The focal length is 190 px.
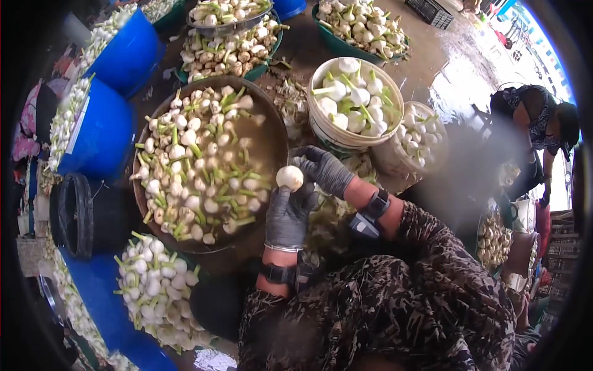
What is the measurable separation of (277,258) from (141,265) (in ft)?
1.787

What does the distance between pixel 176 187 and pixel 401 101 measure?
0.766 m

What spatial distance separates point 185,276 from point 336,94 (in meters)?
0.746

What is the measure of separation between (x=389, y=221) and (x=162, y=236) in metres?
0.714

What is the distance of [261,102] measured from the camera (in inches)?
23.02

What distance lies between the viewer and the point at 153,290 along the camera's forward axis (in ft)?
1.370

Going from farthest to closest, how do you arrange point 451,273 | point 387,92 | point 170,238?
point 170,238 > point 387,92 > point 451,273

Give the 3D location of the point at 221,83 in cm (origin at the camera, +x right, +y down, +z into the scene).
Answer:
(-28.2, -39.3, 58.5)

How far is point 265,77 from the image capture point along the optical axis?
2.573 ft

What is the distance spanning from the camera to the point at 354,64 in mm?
446

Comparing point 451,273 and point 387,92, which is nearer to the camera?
point 451,273

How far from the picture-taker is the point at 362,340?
0.156 m

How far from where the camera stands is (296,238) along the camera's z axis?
13.85 inches

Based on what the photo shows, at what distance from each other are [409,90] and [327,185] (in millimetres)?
874

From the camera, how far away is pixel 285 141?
558 millimetres

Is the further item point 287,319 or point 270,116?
point 270,116

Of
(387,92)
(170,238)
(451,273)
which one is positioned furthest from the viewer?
(170,238)

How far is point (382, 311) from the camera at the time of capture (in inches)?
7.19

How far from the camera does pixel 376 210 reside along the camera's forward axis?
1.046 ft

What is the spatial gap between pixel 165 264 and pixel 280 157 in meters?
0.523

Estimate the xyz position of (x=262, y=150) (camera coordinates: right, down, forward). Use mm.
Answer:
(-117, -127, 614)

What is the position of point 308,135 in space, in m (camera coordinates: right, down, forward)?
(0.042, -0.209, 0.726)
